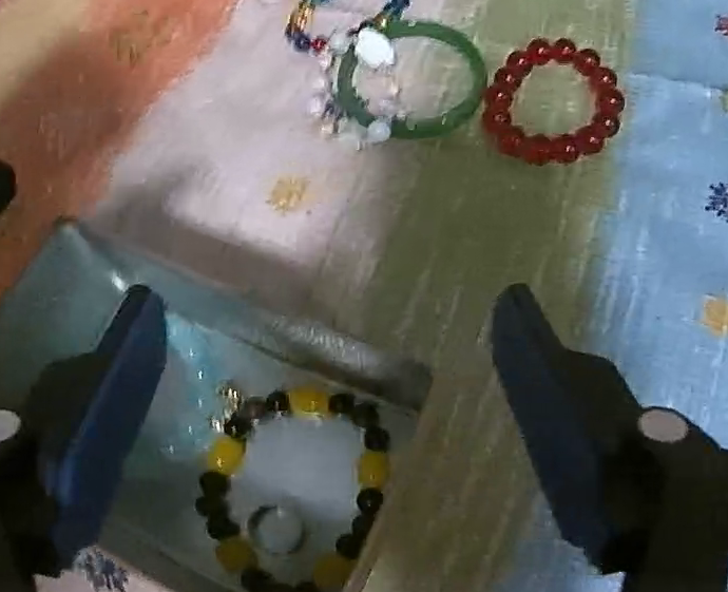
distance camera the point at (236, 91)
(A) 53.2 centimeters (B) 31.1 centimeters
=> B
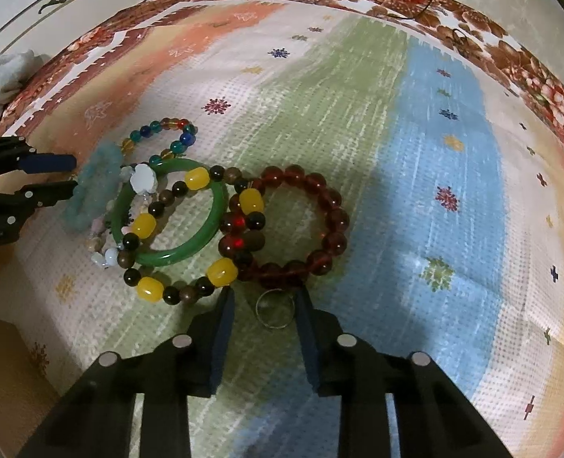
distance camera the point at (146, 304)
(A) 11.2 centimeters (B) 24.0 centimeters (C) 51.3 centimeters (D) 109.5 centimeters
=> A
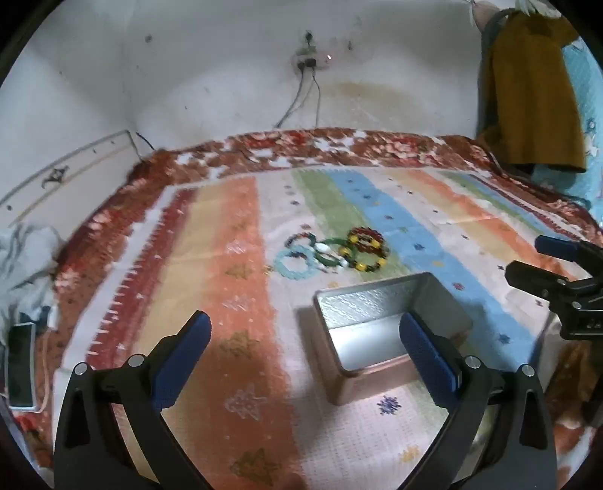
distance camera the point at (301, 80)
(A) 91.2 centimeters (B) 44.3 centimeters
=> A
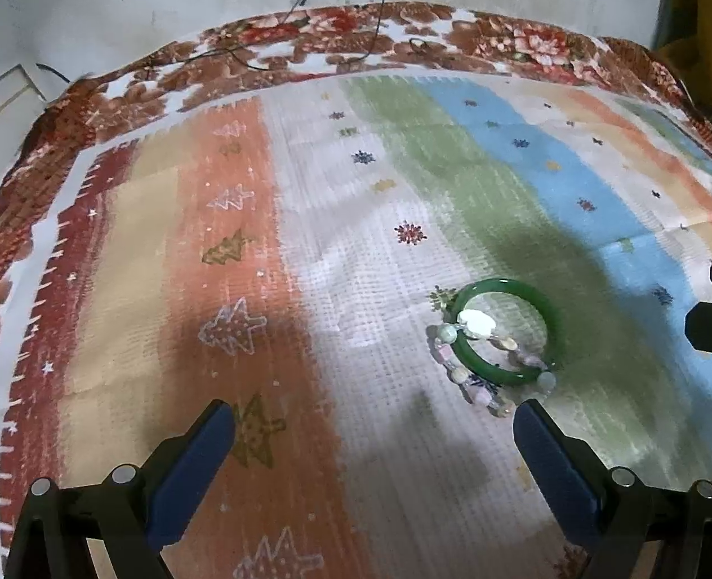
distance camera the point at (208, 387)
(A) 8.0 centimeters (B) 38.6 centimeters (C) 3.6 centimeters (D) 17.6 centimeters
=> D
